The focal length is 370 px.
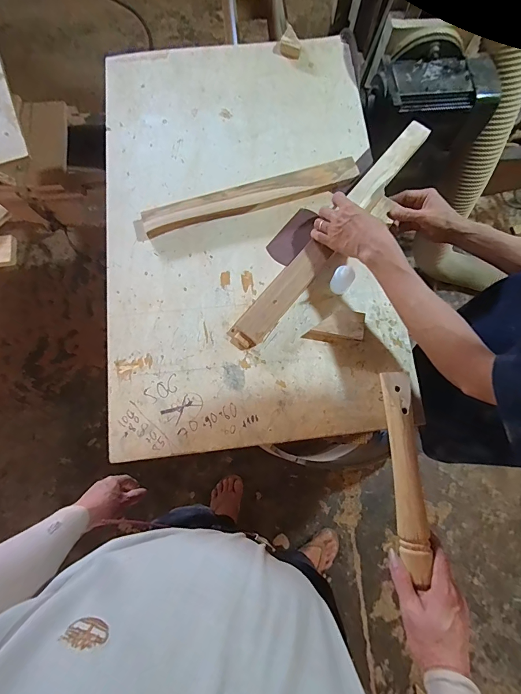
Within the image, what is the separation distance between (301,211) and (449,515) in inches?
54.13

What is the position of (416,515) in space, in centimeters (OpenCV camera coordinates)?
(22.7, 24.5, 53.4)

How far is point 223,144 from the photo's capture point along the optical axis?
72.5 cm

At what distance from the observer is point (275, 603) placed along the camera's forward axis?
0.357 m

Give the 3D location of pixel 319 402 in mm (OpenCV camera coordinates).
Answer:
(97, 90, 603)

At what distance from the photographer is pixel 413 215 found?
25.76 inches

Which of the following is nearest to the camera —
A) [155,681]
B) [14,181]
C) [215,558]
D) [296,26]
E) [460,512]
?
[155,681]

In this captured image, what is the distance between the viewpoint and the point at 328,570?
137.0 centimetres

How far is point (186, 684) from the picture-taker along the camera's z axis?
0.241 metres

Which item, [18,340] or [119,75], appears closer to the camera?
[119,75]

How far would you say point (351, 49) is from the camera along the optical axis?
79.9 centimetres

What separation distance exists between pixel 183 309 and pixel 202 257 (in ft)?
0.338

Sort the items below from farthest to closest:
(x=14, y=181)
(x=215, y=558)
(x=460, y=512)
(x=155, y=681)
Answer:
(x=460, y=512) > (x=14, y=181) > (x=215, y=558) > (x=155, y=681)

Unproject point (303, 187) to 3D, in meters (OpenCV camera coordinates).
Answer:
(0.080, -0.296, 0.683)

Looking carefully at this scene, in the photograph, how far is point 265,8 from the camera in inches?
47.94

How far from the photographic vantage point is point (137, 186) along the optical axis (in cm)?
69.4

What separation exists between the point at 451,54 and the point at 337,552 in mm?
1565

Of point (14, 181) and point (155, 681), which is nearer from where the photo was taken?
point (155, 681)

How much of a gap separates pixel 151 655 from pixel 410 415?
1.480ft

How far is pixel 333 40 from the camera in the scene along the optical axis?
0.793 metres

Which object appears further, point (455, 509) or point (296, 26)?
point (296, 26)

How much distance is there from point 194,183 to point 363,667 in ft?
5.398

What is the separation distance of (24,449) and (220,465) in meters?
0.791
